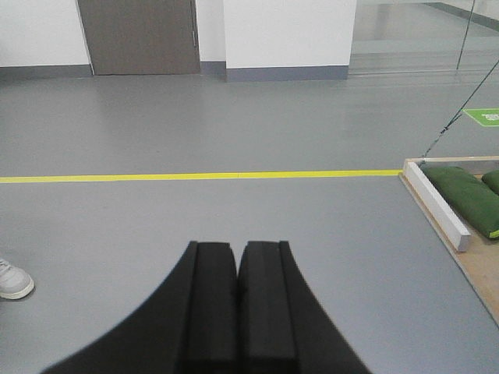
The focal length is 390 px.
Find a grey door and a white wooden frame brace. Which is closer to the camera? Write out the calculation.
Grey door: pixel (141, 35), depth ≈ 312.2 cm
White wooden frame brace: pixel (437, 204), depth ≈ 146.5 cm
Depths: 146.5 < 312.2
Closer to the camera: white wooden frame brace
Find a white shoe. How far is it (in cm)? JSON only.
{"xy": [12, 281], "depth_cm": 123.2}
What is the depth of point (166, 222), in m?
1.550
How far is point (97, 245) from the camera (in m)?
1.447
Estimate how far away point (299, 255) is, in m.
1.347
